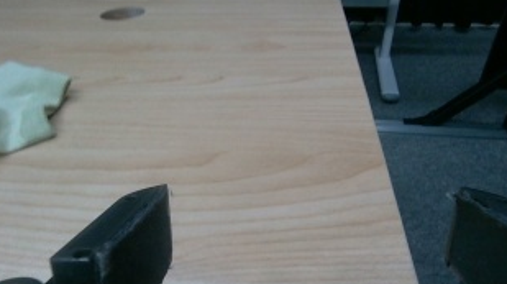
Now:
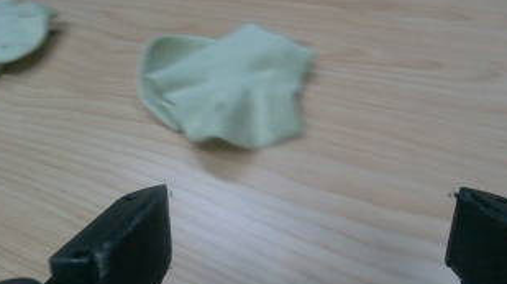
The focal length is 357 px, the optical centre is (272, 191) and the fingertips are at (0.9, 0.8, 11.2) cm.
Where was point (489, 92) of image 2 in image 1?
[215, 88]
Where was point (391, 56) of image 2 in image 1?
[145, 77]
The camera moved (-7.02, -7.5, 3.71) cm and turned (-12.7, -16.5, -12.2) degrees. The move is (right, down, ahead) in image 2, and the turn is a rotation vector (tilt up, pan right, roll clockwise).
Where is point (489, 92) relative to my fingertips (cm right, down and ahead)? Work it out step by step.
In image 1: (215, 88)
Lens distortion: small
Without the rotation = (215, 88) rotated by (12.7, 16.5, 12.2) degrees = (352, -5)
Shift in x = 352 - 489 = -137 px
Pixels from centre = 352 - 272 = 80 px
Depth = (focal length * move right - pixels from centre * move ahead) / shift = (357 * (-7.02) - 80 * 3.71) / (-137) = (-2506.14 - 296.8) / (-137) = -2802.94 / (-137) = 20.5 cm
Right of the camera = (x - centre x) * depth / focal length = (489 - 272) * 20.5 / 357 = 12.5 cm
Down from the camera = (y - centre y) * depth / focal length = (92 - 191) * 20.5 / 357 = -5.7 cm
From the fingertips = (right, down, depth) - fingertips = (12.5, -5.7, 20.5) - (0.9, 0.8, 11.2) = (11.6, -6.5, 9.3) cm
If I closed now, would that point be between the fingertips? no
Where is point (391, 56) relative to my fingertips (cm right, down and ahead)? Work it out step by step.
In image 1: (145, 77)
Lens distortion: small
Without the rotation = (145, 77) rotated by (12.7, 16.5, 12.2) degrees = (282, -25)
Shift in x = 282 - 391 = -109 px
Pixels from centre = 282 - 272 = 10 px
Depth = (focal length * move right - pixels from centre * move ahead) / shift = (357 * (-7.02) - 10 * 3.71) / (-109) = (-2506.14 - 37.1) / (-109) = -2543.24 / (-109) = 23.3 cm
Right of the camera = (x - centre x) * depth / focal length = (391 - 272) * 23.3 / 357 = 7.8 cm
Down from the camera = (y - centre y) * depth / focal length = (56 - 191) * 23.3 / 357 = -8.8 cm
From the fingertips = (right, down, depth) - fingertips = (7.8, -8.8, 23.3) - (0.9, 0.8, 11.2) = (6.9, -9.6, 12.1) cm
If I closed now, would that point be between the fingertips? no
